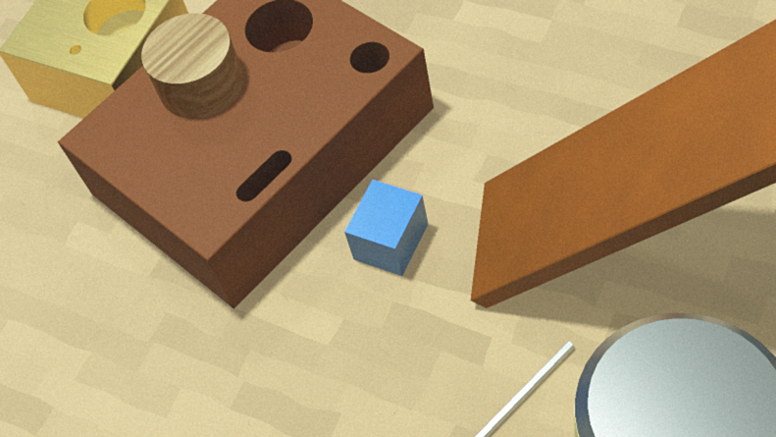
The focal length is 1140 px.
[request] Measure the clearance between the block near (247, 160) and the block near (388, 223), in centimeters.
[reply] around 2 cm
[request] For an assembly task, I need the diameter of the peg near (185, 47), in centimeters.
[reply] around 4 cm
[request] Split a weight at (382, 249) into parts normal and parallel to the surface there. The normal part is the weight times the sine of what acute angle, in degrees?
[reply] around 1 deg
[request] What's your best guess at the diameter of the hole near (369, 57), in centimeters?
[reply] around 2 cm
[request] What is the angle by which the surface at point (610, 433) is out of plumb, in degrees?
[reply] around 90 deg
